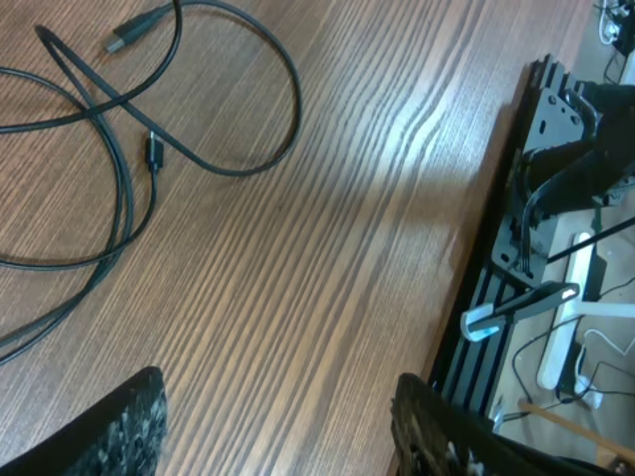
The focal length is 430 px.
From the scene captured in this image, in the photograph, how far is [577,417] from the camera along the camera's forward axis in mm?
1779

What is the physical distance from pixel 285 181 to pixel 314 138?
47 millimetres

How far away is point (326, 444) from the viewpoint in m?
0.339

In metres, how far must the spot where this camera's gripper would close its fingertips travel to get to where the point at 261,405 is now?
0.243

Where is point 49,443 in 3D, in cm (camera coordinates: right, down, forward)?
(-3.8, 2.9, 5.8)

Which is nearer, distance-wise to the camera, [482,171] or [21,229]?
[21,229]

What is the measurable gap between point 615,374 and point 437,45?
6.652 feet

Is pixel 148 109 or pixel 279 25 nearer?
pixel 148 109

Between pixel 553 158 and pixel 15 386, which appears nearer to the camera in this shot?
pixel 15 386

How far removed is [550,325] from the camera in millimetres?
1758

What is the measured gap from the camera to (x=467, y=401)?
0.382 m

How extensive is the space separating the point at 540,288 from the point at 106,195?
38.0 cm

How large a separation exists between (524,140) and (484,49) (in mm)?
107

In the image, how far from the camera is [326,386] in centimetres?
34.2

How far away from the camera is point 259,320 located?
322 millimetres

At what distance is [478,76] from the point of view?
447mm

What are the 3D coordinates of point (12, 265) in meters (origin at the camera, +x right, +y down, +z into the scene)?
(-0.189, 0.017, 0.251)

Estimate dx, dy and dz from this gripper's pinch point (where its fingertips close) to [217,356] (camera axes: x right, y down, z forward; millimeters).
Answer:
(-64, 52, 211)

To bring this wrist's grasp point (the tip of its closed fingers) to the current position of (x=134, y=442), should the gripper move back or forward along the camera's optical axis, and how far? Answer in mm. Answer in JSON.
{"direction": "back", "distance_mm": 20}

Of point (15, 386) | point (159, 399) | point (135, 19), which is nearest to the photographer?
point (159, 399)

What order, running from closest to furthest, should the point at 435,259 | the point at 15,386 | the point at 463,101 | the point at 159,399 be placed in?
the point at 159,399
the point at 15,386
the point at 435,259
the point at 463,101

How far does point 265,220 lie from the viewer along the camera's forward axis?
0.330m

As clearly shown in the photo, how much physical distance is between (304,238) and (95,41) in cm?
20.7

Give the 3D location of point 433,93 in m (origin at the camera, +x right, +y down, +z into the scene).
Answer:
(0.109, -0.138, 0.418)

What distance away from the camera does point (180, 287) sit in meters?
0.298

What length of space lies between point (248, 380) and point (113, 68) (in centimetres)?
24.3

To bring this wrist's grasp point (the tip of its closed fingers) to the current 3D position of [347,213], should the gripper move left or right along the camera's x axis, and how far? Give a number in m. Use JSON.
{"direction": "right", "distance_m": 0.032}
